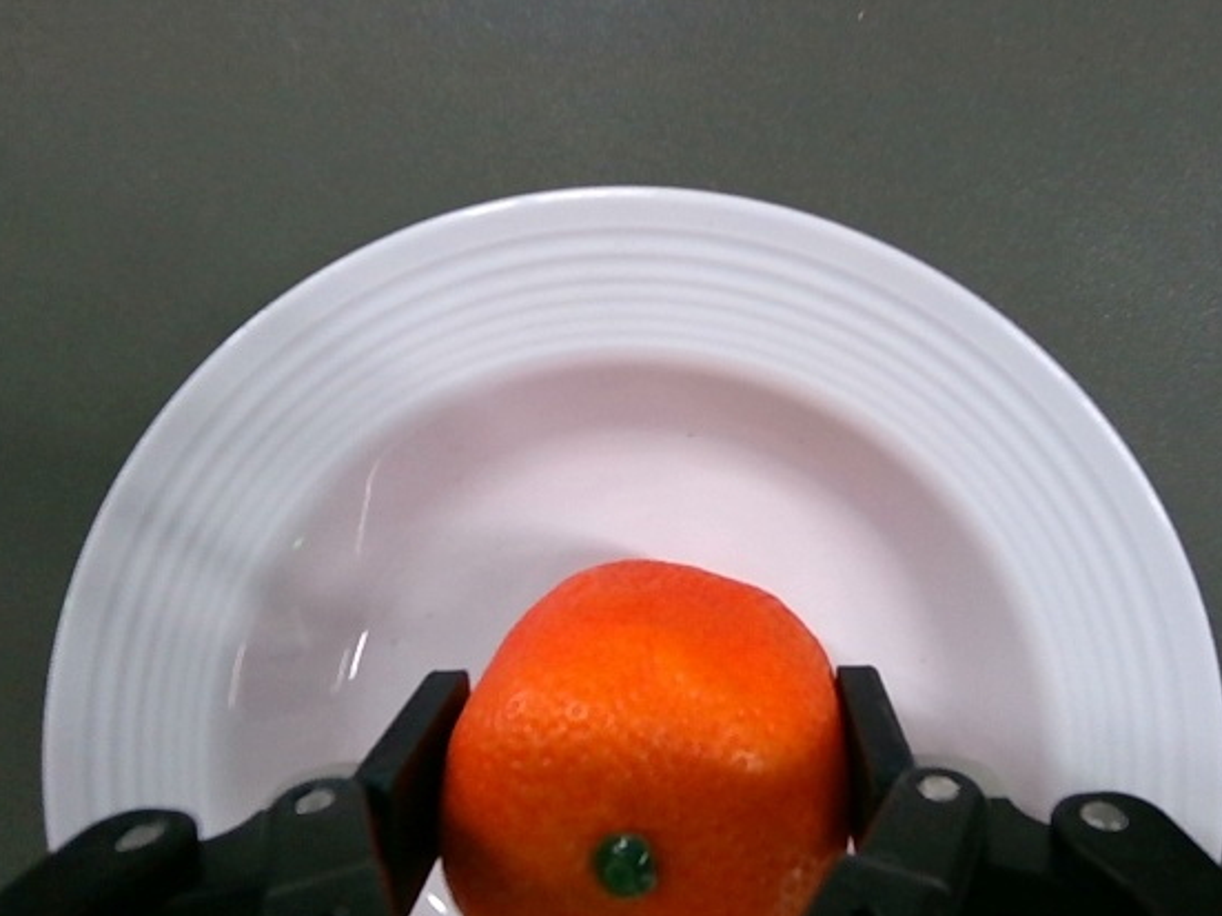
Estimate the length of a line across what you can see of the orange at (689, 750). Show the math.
Real size ≈ 5.8 cm
Edge pixels: (449, 750), (843, 750)
Size in pixels = 843 - 449 = 394 px
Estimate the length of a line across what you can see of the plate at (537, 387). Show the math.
Real size ≈ 19.5 cm
Edge pixels: (98, 514), (1166, 522)
Size in pixels = sqrt((1166 - 98)^2 + (522 - 514)^2) = 1068 px
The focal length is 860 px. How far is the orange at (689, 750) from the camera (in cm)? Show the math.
Depth = focal length * real size / size in pixels = 860 * 5.8 / 394 = 12.7 cm
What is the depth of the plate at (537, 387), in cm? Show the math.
Depth = focal length * real size / size in pixels = 860 * 19.5 / 1068 = 15.7 cm
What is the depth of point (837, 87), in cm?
18.2
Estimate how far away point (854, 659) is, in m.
0.178
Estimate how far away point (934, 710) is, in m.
0.175
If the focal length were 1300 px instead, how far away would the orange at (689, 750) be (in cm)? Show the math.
Depth = focal length * real size / size in pixels = 1300 * 5.8 / 394 = 19.1 cm
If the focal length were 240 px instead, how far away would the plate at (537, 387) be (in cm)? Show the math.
Depth = focal length * real size / size in pixels = 240 * 19.5 / 1068 = 4.4 cm
